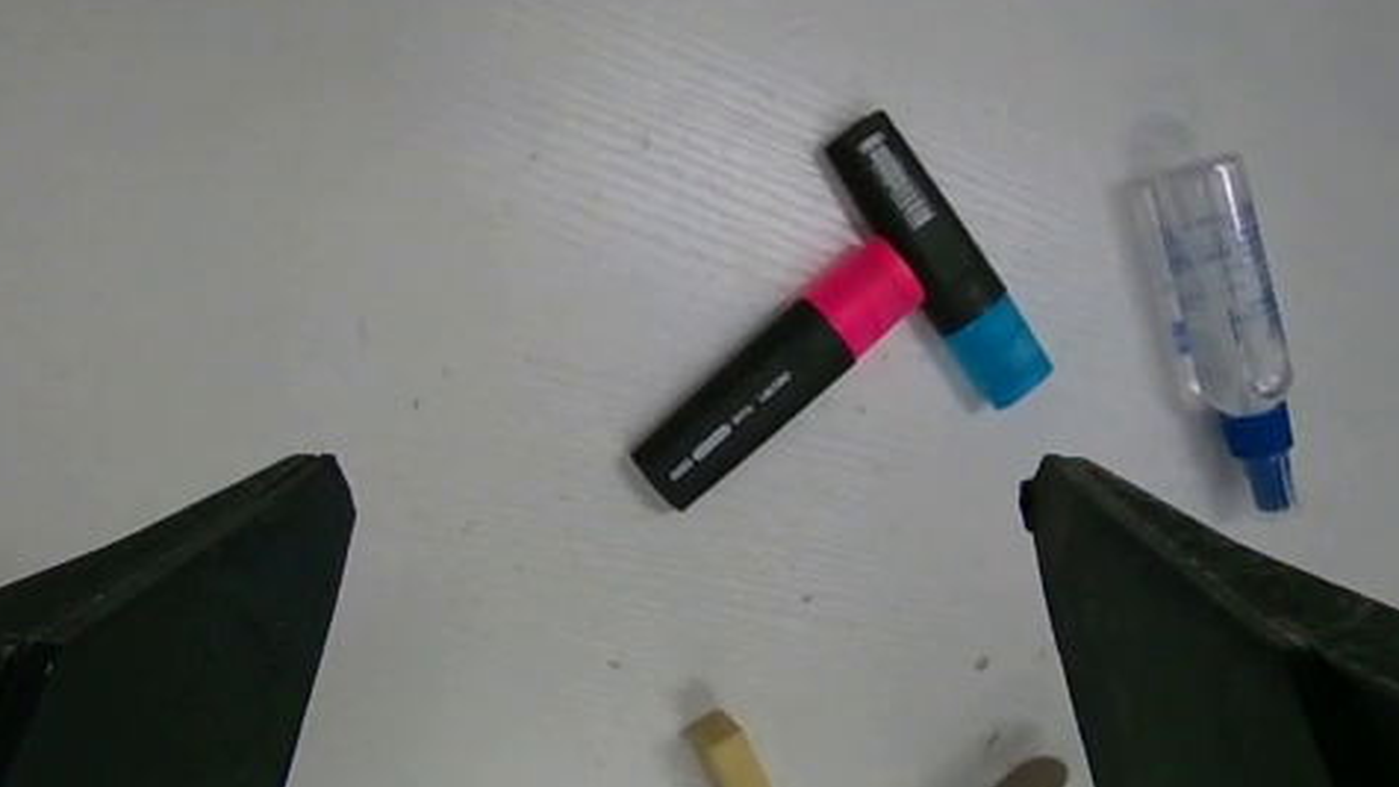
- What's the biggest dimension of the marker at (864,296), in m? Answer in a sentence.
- Measured along its longest side, the marker at (864,296) is about 0.105 m.
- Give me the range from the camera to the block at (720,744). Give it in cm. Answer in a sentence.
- In this image, the depth of the block at (720,744) is roughly 34.2 cm.
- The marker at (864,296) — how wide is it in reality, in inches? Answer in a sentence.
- The marker at (864,296) is roughly 1.0 in across.
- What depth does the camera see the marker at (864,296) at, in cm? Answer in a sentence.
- Seen from the camera, the marker at (864,296) lies at a depth of 36.1 cm.
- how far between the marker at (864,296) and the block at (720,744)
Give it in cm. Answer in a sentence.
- Going straight from the marker at (864,296) to the block at (720,744) covers 14.2 cm.
